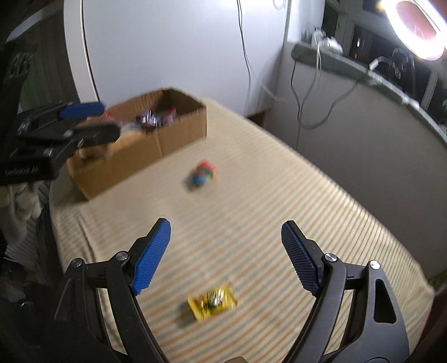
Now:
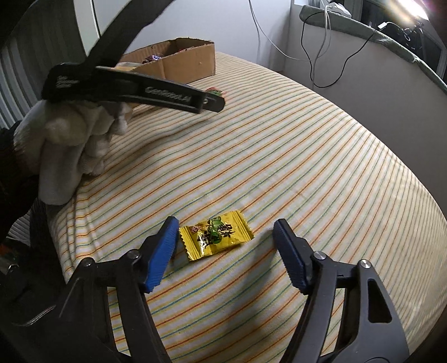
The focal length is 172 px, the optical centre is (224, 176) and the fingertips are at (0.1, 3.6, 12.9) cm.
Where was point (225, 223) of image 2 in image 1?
[218, 294]
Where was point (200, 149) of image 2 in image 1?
[197, 234]
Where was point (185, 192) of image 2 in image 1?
[188, 271]
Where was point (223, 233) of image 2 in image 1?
[217, 300]
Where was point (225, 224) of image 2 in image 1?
[218, 294]
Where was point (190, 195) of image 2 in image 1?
[192, 274]
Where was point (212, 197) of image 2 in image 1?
[208, 275]
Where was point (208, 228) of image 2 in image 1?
[207, 299]
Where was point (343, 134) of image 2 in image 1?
[319, 206]
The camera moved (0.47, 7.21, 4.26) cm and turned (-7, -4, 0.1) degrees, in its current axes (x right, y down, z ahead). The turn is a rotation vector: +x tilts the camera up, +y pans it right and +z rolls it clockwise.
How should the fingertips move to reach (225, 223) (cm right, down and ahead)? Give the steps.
Match in image 1: (218, 294)
Lens distortion: too large to triangulate
Depth by eye ≈ 11.9 cm
Right of the camera ≈ 0.0 cm
Down from the camera ≈ 3.4 cm
From the fingertips = (right, down, depth) − fingertips = (0.0, 3.4, 11.9) − (0.1, 3.6, 12.9) = (-0.1, -0.2, -1.0) cm
Would the fingertips close on that exact spot? yes
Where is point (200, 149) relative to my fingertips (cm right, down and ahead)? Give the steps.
Match in image 1: (197, 234)
Lens distortion: small
Corrected for the turn = (197, 234) rotated by (7, 4, -0.1) degrees = (210, 211)
Shift in y = 211 − 149 = 62 px
Pixels from centre = 211 − 176 = 35 px
Depth = (focal length × move down − pixels from centre × move ahead) / shift = (172 × 7.21 − 35 × 4.26) / 62 = (1240.12 − 149.1) / 62 = 1091.02 / 62 = 17.6 cm
Right of the camera = (x − centre x) × depth / focal length = (200 − 224) × 17.6 / 172 = -2.5 cm
Down from the camera = (y − centre y) × depth / focal length = (149 − 176) × 17.6 / 172 = -2.8 cm
From the fingertips = (right, down, depth) − fingertips = (-2.5, -2.8, 17.6) − (0.1, 3.6, 12.9) = (-2.6, -6.4, 4.7) cm
Would the fingertips close on that exact spot? no
